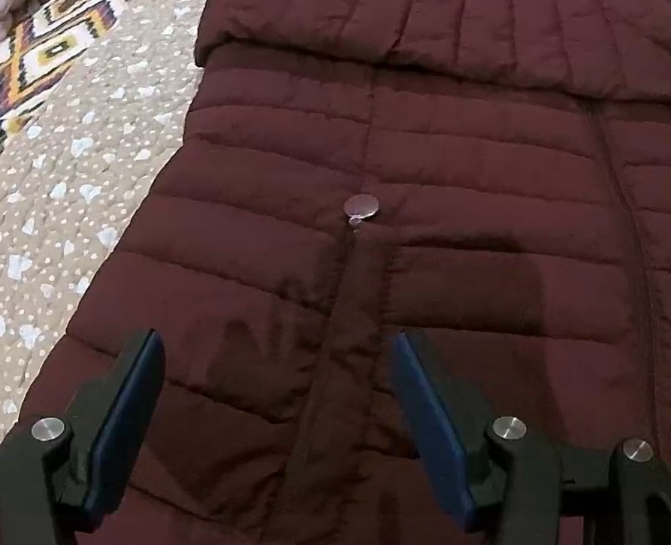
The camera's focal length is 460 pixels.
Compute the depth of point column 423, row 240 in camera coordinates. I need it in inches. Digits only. 8.0
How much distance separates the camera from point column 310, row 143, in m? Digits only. 0.232
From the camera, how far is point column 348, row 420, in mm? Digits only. 163
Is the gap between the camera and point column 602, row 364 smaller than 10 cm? No
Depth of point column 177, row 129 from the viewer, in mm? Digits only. 269
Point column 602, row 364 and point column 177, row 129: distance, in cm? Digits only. 26.8
